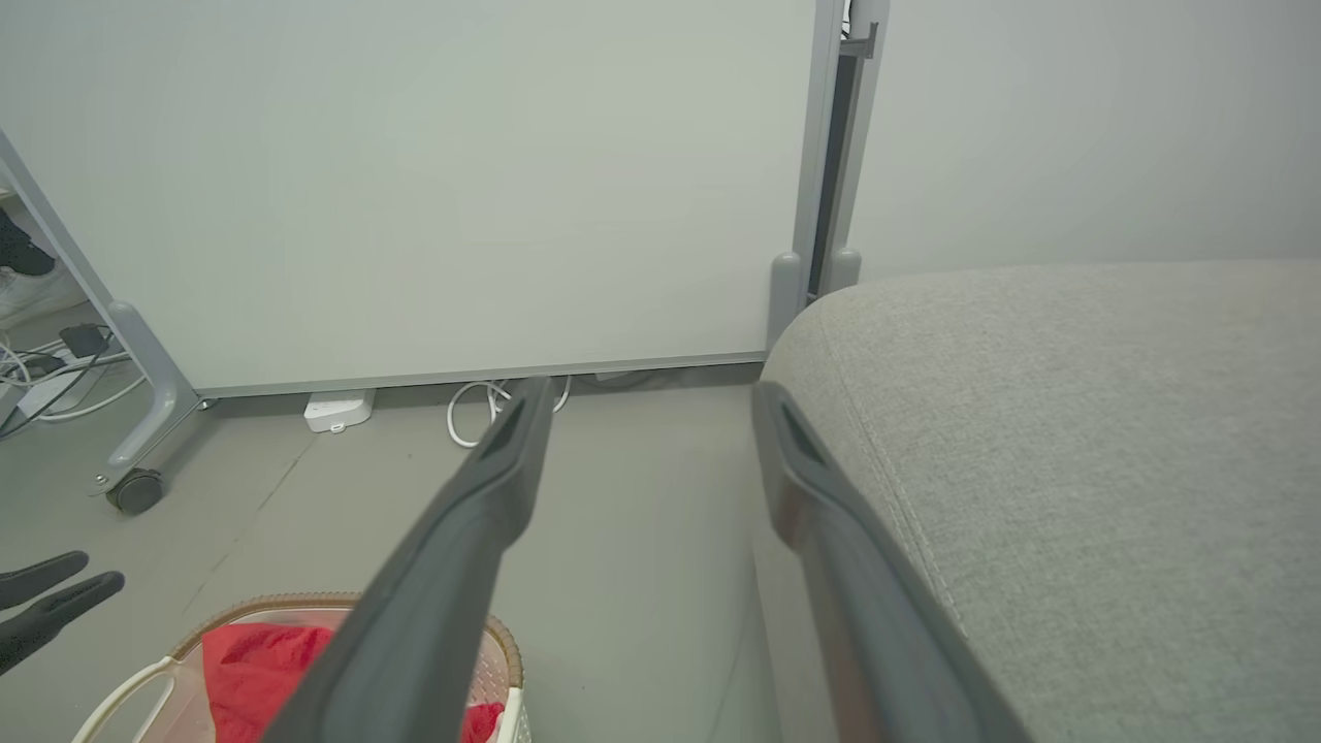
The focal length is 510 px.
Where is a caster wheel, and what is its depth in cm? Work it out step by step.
Position in the image: (139, 491)
Endpoints: (119, 509), (158, 473)
Apparent size = √((158 − 119)² + (509 − 473)²) = 53 px
True size ≈ 6.7 cm
Depth = focal length × true size ÷ apparent size = 510 × 6.7 ÷ 53 = 64.5 cm
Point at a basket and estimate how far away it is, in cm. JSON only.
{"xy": [300, 607], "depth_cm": 40.2}
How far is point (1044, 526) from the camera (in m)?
0.200
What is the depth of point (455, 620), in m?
0.065
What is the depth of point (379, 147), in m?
0.582
